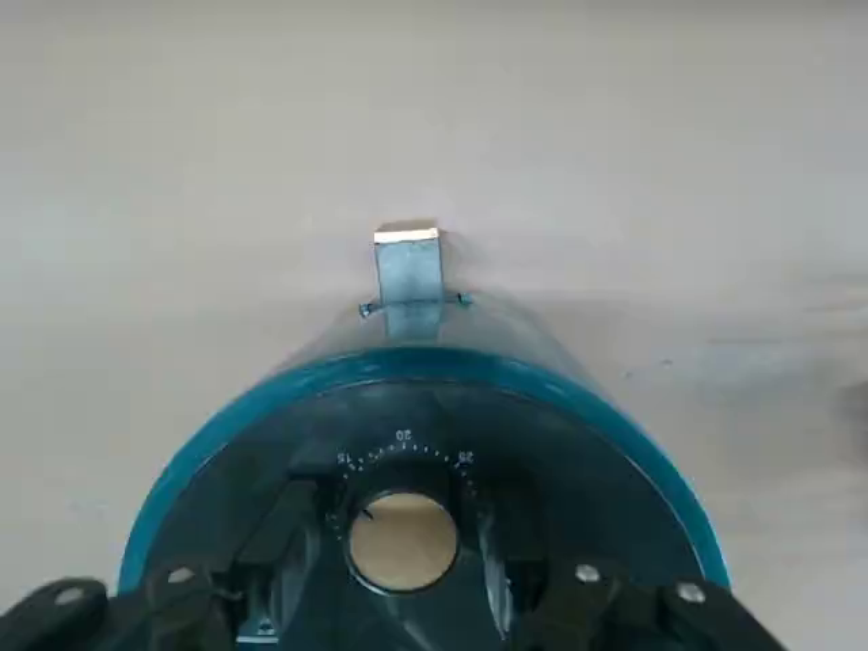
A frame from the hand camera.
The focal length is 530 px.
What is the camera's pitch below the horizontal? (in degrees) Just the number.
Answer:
83
